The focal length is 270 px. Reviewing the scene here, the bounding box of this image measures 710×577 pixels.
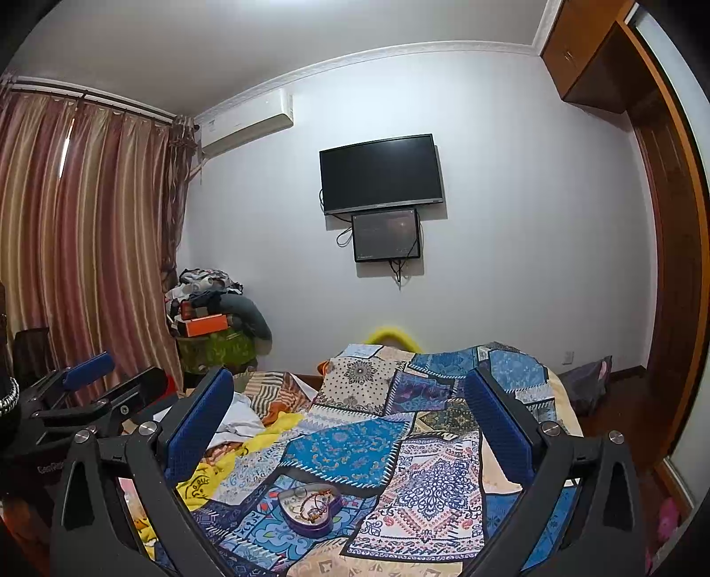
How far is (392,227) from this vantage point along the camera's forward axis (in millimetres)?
1541

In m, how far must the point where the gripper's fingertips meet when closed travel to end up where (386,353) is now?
0.91

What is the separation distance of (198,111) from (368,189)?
1.87m

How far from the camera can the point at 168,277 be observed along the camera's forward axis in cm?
190.6

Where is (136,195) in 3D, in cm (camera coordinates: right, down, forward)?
(-158.9, -74.2, 152.3)

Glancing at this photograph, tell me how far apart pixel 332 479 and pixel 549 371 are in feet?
2.49

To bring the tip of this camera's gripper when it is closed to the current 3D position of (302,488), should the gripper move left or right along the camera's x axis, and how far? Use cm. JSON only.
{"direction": "left", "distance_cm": 7.1}

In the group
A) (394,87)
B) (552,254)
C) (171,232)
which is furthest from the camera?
(171,232)

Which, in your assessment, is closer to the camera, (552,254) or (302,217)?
(552,254)

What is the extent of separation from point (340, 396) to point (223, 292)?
1312 millimetres

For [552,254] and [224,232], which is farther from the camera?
[224,232]

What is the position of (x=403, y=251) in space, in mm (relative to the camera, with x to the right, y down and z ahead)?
(328, -245, 1542)

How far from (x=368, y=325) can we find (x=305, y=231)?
0.74 meters

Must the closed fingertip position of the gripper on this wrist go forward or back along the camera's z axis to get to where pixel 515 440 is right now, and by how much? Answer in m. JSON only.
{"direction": "back", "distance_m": 0.070}

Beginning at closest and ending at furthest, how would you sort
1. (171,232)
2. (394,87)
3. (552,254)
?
(552,254)
(394,87)
(171,232)

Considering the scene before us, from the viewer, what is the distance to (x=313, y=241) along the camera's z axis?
5.848 feet

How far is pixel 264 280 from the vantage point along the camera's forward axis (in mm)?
1929

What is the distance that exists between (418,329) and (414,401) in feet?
2.96

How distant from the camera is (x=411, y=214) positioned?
4.909ft

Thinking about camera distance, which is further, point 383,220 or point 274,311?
point 274,311

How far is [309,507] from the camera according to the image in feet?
1.06

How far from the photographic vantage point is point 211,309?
1632 millimetres

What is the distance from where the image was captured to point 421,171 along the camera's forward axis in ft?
4.76

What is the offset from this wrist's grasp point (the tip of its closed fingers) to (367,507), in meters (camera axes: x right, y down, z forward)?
(0.033, 0.298, 0.205)

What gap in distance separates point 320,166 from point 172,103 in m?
1.58

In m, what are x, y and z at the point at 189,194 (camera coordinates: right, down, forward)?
(-1.424, -0.906, 2.088)

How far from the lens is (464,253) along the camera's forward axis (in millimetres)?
1508
